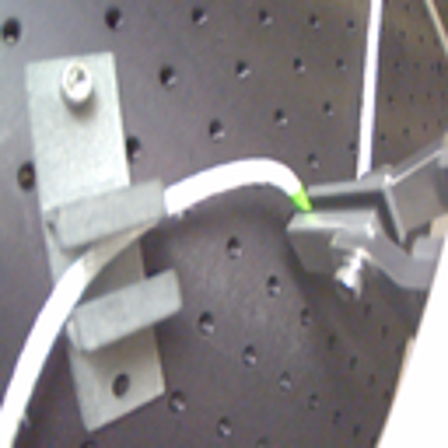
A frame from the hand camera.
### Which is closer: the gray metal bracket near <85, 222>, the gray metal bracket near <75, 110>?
The gray metal bracket near <85, 222>

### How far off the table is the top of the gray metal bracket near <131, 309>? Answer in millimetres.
About 28 mm

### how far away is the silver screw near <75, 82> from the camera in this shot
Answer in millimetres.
About 99 mm

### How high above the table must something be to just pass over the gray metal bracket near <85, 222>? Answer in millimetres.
About 28 mm

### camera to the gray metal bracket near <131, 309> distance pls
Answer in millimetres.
About 89 mm

